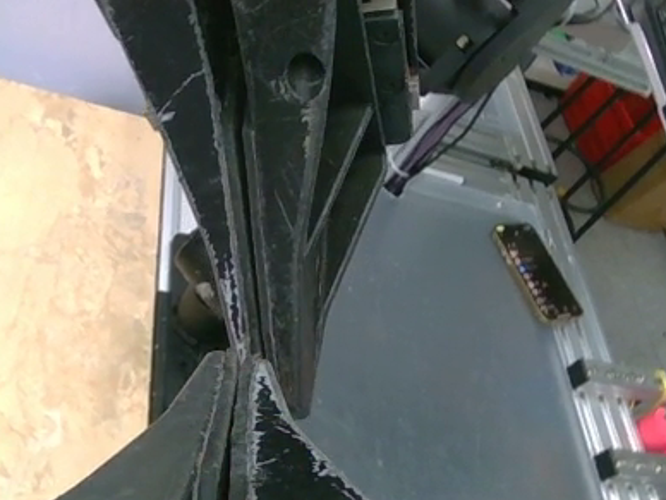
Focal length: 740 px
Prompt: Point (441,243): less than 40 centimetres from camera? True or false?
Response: false

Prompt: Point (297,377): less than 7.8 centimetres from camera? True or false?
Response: false

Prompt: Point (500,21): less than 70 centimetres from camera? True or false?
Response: true

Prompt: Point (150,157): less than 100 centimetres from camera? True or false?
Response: true

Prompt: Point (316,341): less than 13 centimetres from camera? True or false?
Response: false

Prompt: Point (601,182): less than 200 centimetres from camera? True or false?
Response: false

